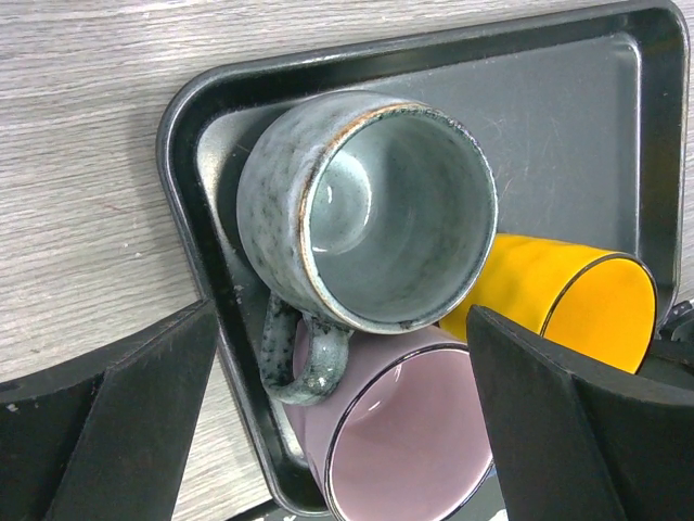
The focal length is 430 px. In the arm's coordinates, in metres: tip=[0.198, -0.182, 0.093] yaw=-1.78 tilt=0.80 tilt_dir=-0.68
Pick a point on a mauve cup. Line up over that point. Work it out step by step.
Mauve cup: pixel (396, 444)
Where the gripper would land: (340, 310)
Gap right in the picture ≈ 0.049 m
Gap up in the picture ≈ -0.090 m
Picture right, in the arm's axes = (cos(yaw), sin(yaw)) = (cos(-1.78), sin(-1.78)) = (-0.208, -0.978)
Picture up, in the arm's axes = (-sin(yaw), cos(yaw)) = (0.978, -0.208)
Move = gap right · picture right + gap up · picture up = 0.049 · (-0.208, -0.978) + (-0.090) · (0.978, -0.208) = (-0.098, -0.029) m
New position = tip + move = (0.198, -0.182) + (-0.098, -0.029) = (0.100, -0.211) m
Length of the move = √((-0.098)² + (-0.029)²) = 0.102 m
Lined up before the move (within 0.02 m)? 0.102 ≥ 0.02, so no
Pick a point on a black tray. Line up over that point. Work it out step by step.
Black tray: pixel (569, 98)
Where the gripper would land: (340, 310)
Gap right in the picture ≈ 0.198 m
Gap up in the picture ≈ 0.100 m
Picture right, in the arm's axes = (cos(yaw), sin(yaw)) = (cos(-1.78), sin(-1.78)) = (-0.208, -0.978)
Picture up, in the arm's axes = (-sin(yaw), cos(yaw)) = (0.978, -0.208)
Move = gap right · picture right + gap up · picture up = 0.198 · (-0.208, -0.978) + 0.100 · (0.978, -0.208) = (0.057, -0.214) m
New position = tip + move = (0.198, -0.182) + (0.057, -0.214) = (0.255, -0.396) m
Length of the move = √(0.057² + (-0.214)²) = 0.221 m
Lined up before the move (within 0.02 m)? 0.221 ≥ 0.02, so no
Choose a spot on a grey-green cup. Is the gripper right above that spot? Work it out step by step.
Grey-green cup: pixel (367, 195)
Where the gripper would land: (340, 310)
Gap right in the picture ≈ 0.044 m
Gap up in the picture ≈ 0.037 m
Picture right, in the arm's axes = (cos(yaw), sin(yaw)) = (cos(-1.78), sin(-1.78)) = (-0.208, -0.978)
Picture up, in the arm's axes = (-sin(yaw), cos(yaw)) = (0.978, -0.208)
Move = gap right · picture right + gap up · picture up = 0.044 · (-0.208, -0.978) + 0.037 · (0.978, -0.208) = (0.027, -0.051) m
New position = tip + move = (0.198, -0.182) + (0.027, -0.051) = (0.225, -0.233) m
Length of the move = √(0.027² + (-0.051)²) = 0.058 m
Lined up (within 0.02 m)? 0.058 ≥ 0.02, so no
